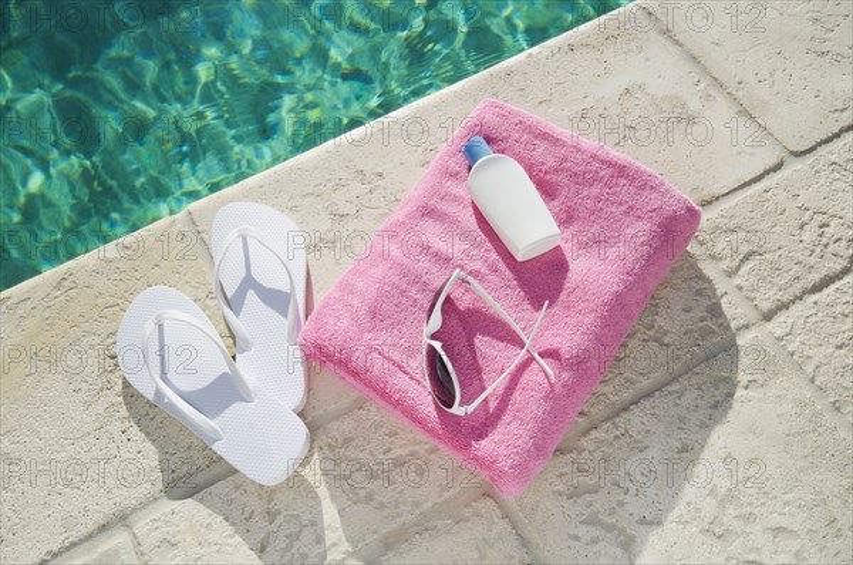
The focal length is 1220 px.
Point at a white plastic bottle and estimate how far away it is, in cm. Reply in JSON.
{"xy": [509, 201], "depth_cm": 138.5}
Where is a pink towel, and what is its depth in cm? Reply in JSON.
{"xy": [471, 333], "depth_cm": 136.5}
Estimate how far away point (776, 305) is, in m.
1.47
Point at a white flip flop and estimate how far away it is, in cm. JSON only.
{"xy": [262, 295], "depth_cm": 147.6}
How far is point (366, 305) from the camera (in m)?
1.37
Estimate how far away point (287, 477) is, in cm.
141.1
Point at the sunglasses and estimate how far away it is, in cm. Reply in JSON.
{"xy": [442, 362], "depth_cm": 132.3}
